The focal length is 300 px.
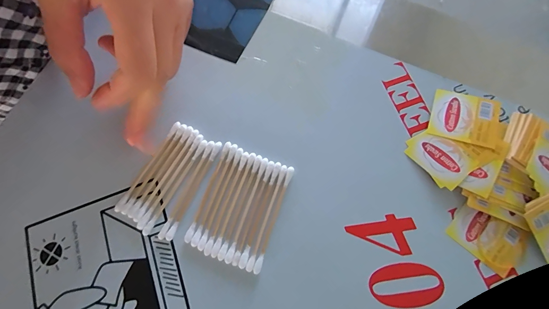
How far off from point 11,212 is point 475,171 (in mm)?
335

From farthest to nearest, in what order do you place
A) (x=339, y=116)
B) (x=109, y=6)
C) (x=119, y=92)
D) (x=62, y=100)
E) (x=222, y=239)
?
(x=62, y=100) → (x=339, y=116) → (x=222, y=239) → (x=119, y=92) → (x=109, y=6)

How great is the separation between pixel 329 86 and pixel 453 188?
0.110 metres

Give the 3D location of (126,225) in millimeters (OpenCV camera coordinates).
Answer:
(-97, 46, 198)

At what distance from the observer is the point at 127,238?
0.196 meters

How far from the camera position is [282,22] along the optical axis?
24.5 cm

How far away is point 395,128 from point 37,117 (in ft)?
0.894

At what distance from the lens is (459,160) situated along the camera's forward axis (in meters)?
0.204

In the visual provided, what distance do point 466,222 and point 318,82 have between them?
13.9 centimetres

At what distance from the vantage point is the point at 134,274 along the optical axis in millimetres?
191

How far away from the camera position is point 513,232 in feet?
0.639

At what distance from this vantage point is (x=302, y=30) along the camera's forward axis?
24.3 centimetres

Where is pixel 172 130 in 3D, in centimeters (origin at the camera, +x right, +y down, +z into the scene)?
(-7.2, -1.7, 21.4)

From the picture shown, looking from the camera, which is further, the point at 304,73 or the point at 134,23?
the point at 304,73

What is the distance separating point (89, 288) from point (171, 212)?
66mm

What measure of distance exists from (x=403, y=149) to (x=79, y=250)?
0.226 metres

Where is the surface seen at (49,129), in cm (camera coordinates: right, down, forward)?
(-17.9, -2.0, 24.1)

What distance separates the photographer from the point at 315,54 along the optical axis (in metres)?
0.235

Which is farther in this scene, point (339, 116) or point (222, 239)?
point (339, 116)

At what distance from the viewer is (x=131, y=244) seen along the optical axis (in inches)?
7.67

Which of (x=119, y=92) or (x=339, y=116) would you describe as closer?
(x=119, y=92)

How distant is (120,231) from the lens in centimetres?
19.8

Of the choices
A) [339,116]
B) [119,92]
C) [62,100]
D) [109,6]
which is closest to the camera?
[109,6]
